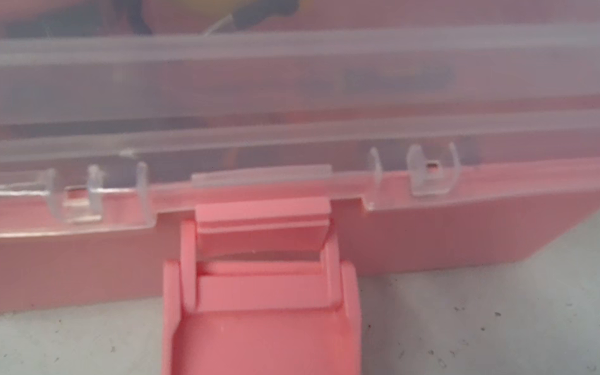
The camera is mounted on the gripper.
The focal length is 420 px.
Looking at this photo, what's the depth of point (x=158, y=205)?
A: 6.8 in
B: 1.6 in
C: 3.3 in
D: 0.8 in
C: 3.3 in
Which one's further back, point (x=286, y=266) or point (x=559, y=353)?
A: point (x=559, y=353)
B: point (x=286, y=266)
A: point (x=559, y=353)
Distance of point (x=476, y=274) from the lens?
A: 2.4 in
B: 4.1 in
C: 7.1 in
C: 7.1 in
